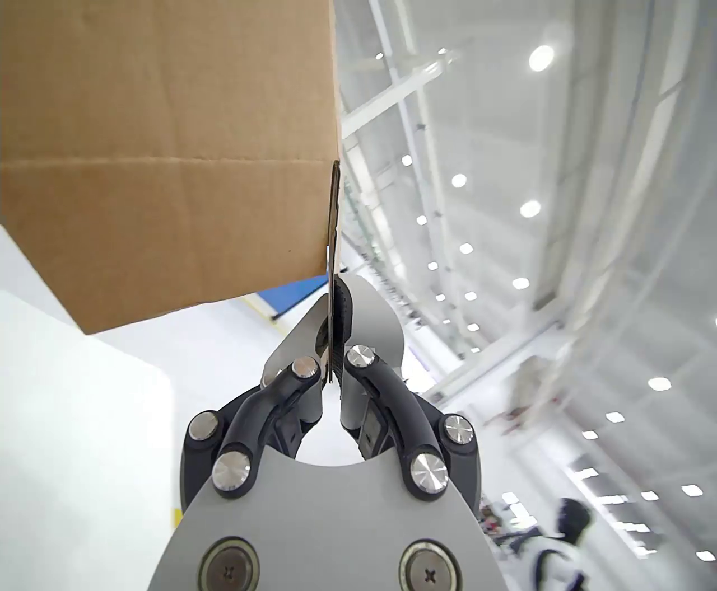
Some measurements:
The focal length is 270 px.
Operator: Which one is deeper in the image, the spot at pixel column 78, row 541 or the spot at pixel column 423, row 340?
Robot: That would be the spot at pixel column 423, row 340.
Operator: Which one is deeper in the image, the spot at pixel column 383, row 514 or the spot at pixel column 84, row 376?
Robot: That would be the spot at pixel column 84, row 376.
Operator: Which one is deeper in the image, the spot at pixel column 464, row 393 or the spot at pixel column 156, row 442?
Robot: That would be the spot at pixel column 464, row 393.
